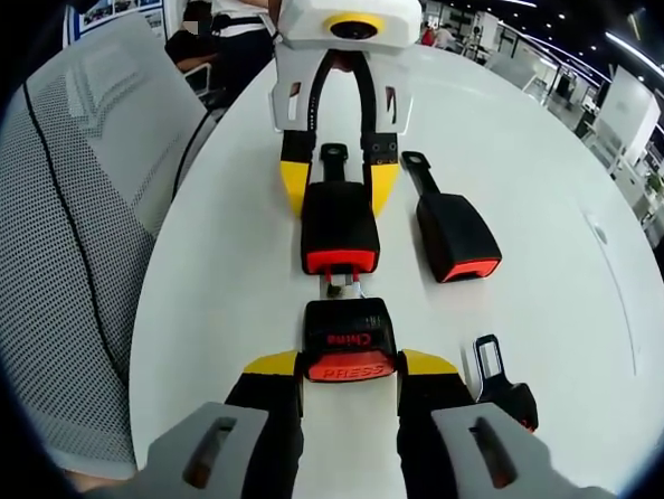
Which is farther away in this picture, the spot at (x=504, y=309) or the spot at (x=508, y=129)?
The spot at (x=508, y=129)

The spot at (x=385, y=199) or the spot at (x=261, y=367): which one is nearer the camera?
The spot at (x=261, y=367)

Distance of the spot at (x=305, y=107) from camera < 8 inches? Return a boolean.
True

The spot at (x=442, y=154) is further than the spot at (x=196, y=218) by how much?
2.4 inches

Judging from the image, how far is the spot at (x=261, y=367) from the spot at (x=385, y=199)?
5.7 inches

